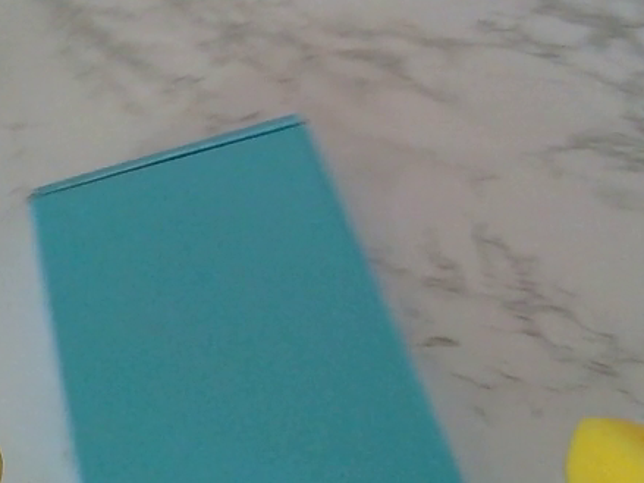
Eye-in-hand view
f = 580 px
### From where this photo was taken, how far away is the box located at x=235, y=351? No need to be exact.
22 centimeters.

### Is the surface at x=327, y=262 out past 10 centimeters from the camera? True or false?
True.

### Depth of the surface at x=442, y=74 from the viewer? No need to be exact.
33 centimeters.

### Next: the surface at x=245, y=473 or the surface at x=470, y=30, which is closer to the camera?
The surface at x=245, y=473.

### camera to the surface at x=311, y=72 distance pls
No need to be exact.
32 centimeters.

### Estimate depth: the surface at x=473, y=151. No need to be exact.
31 centimeters.

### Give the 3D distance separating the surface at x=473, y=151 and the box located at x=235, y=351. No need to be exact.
17 centimeters.

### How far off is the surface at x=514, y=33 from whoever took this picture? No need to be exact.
34 centimeters.

